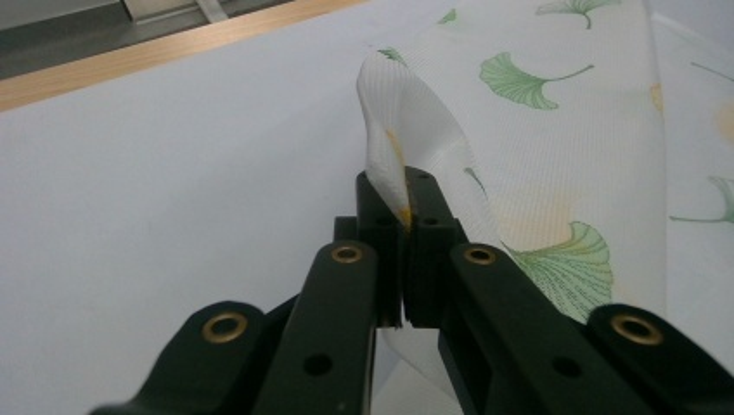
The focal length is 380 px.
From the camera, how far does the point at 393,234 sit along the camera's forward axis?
0.289 feet

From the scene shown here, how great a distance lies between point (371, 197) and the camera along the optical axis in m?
0.099

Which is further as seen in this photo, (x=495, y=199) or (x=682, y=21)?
(x=682, y=21)

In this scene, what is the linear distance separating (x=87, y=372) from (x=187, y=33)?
24.2cm

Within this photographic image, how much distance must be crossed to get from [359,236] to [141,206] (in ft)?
0.522

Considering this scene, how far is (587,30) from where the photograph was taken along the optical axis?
30.5 cm

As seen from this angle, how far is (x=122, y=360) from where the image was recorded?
0.513 feet

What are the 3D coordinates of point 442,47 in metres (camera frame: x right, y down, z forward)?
(0.058, -0.120, 0.281)

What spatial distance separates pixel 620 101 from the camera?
25.7 centimetres

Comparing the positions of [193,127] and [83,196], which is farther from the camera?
[193,127]

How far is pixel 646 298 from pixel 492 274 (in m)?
0.155

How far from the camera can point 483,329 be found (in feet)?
0.203

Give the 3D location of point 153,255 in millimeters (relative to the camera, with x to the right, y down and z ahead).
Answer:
(-103, 24, 182)

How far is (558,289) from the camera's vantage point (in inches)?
7.04

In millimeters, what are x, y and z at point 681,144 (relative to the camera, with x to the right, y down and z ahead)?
(201, -40, 236)

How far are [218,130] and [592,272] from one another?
219 mm

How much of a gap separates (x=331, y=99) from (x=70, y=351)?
18.8 cm

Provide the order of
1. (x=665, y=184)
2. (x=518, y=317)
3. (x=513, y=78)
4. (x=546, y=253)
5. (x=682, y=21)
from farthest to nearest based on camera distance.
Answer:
(x=682, y=21) > (x=513, y=78) > (x=665, y=184) > (x=546, y=253) > (x=518, y=317)

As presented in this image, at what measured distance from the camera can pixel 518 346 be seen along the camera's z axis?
5.4 centimetres

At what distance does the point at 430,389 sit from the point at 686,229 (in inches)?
6.52

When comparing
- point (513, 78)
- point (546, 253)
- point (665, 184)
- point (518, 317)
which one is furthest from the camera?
point (513, 78)

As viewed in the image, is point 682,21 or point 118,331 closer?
point 118,331

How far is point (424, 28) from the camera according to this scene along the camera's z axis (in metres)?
0.295
